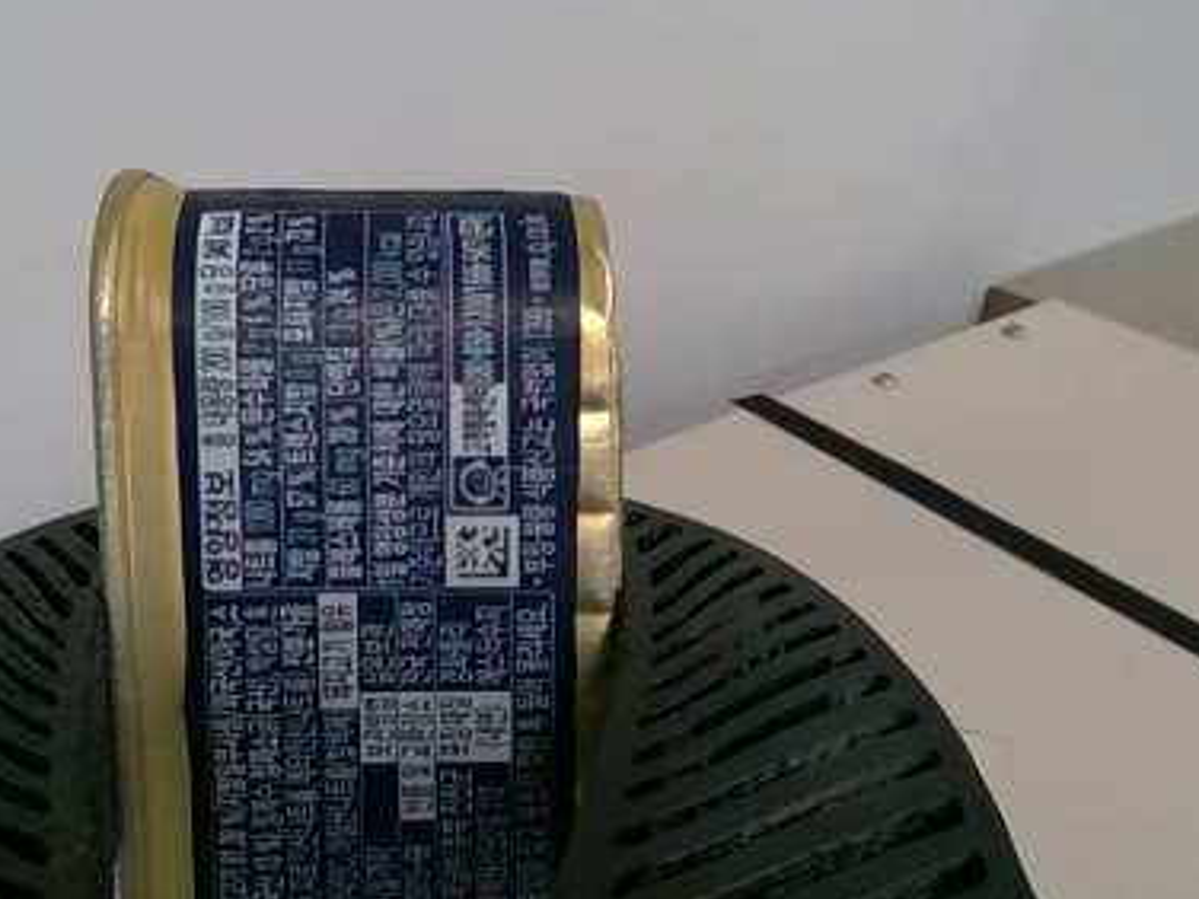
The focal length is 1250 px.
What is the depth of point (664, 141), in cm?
61.2
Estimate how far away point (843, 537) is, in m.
0.592
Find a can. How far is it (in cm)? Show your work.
Location: (358, 396)
Edges: (112, 626), (613, 606)
Size in the image = sqrt((613 - 112)**2 + (626 - 606)**2) = 501 px
Real size ~ 4.4 cm
Distance = focal length * real size / size in the image = 1250 * 4.4 / 501 = 11.0 cm
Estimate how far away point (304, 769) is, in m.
0.112
